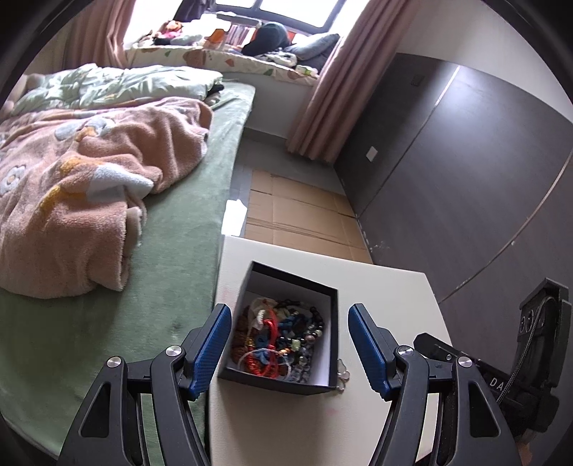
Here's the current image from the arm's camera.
> farther from camera: the spot at (119, 230) or the spot at (213, 296)?
Options: the spot at (213, 296) | the spot at (119, 230)
the spot at (213, 296)
> Would you say the spot at (343, 108) sits under 40 inches away from the camera?
Options: Yes | No
No
> The spot at (216, 77) nearer to the lens than the spot at (142, 242)?
Options: No | Yes
No
> How far apart, point to point, are the spot at (281, 294) and the spot at (151, 305)?
Options: 5.9 inches | 3.9 inches
5.9 inches
> Distance of the spot at (281, 294) from the lens?
Options: 13.9 inches | 9.6 inches
9.6 inches
> Please tell me the depth of the spot at (151, 305) as seen from the camera.
Options: 3.7 inches | 38.2 inches | 8.0 inches | 17.5 inches
8.0 inches
> Quick check: how far is the spot at (213, 296) from the spot at (119, 230)?
Options: 1.5 inches | 0.8 inches | 5.4 inches | 2.8 inches
5.4 inches
